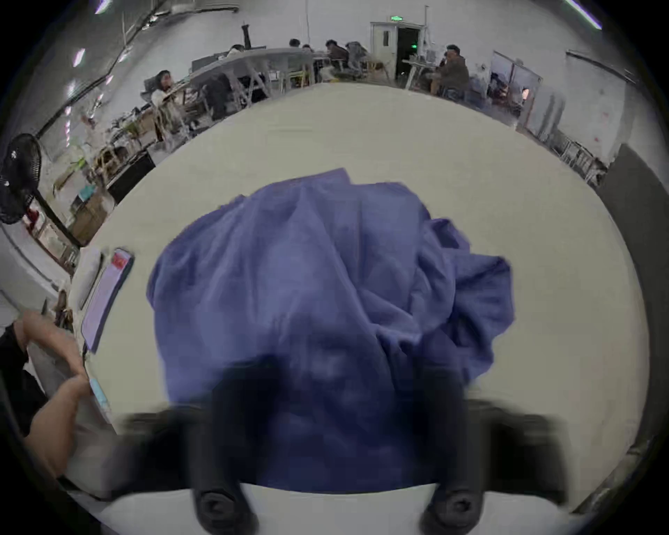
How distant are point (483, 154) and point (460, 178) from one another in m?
0.172

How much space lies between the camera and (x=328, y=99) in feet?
1.652

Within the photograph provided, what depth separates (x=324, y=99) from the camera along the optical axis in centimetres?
50.8

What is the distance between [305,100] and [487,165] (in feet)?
1.896

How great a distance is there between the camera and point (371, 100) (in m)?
0.498

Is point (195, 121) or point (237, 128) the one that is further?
point (195, 121)

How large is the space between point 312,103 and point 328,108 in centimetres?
8.9

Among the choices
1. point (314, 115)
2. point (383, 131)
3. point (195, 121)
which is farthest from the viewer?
point (195, 121)

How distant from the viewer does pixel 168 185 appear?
279mm

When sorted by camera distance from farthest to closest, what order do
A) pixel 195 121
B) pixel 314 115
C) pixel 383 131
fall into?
pixel 195 121 > pixel 314 115 > pixel 383 131

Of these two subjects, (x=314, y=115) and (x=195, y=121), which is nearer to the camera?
(x=314, y=115)

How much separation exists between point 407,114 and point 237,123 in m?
0.473

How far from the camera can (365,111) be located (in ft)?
1.332

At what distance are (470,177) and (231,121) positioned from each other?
2.137 ft

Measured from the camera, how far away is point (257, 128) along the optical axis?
37.3cm

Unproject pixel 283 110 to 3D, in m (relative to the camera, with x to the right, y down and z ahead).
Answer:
(-0.148, -0.453, 0.442)

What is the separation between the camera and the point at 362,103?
0.465 meters

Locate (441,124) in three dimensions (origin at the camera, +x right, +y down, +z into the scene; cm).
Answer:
(27.9, -37.6, 38.1)

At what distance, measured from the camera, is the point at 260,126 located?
37.9cm

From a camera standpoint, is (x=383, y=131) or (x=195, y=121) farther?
(x=195, y=121)

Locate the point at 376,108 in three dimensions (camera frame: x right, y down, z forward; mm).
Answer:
(114, -443, 428)

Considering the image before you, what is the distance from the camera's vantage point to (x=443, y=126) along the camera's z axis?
37.6 cm

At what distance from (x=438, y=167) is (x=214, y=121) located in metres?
2.458
